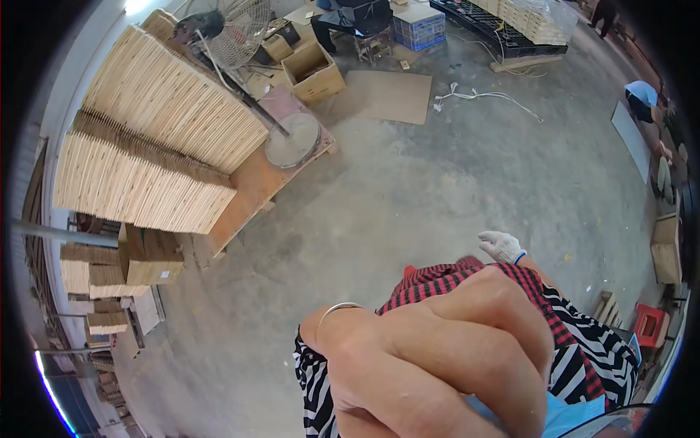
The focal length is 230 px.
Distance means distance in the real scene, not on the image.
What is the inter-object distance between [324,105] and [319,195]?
30.74 inches

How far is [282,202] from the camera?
1.533m

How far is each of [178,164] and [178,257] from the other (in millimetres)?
1319

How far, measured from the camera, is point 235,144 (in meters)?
1.378

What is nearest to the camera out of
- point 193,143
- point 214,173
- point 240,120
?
point 193,143

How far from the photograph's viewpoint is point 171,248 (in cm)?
187.4

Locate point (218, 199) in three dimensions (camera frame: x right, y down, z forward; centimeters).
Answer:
(-99.9, -23.8, 141.6)

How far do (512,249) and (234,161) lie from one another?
1748mm

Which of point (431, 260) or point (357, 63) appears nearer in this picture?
point (431, 260)

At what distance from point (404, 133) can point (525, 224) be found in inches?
39.61

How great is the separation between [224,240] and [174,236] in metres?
1.043

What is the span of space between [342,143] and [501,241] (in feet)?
4.289

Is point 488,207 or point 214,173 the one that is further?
point 214,173

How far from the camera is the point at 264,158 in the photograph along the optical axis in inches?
57.67

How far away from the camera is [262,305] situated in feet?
4.795

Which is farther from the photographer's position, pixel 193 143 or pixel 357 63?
pixel 357 63

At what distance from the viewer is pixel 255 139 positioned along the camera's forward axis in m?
1.458

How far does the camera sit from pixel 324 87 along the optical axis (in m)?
1.463

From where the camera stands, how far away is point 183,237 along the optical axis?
1790 mm

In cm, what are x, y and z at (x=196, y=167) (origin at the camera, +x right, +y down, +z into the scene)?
(-110.7, -45.2, 122.9)

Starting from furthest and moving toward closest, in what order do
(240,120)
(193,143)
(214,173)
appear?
(214,173) > (240,120) > (193,143)

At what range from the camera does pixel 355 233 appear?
1.395 meters

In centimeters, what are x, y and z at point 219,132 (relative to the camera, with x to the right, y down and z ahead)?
(-91.0, -66.5, 118.9)
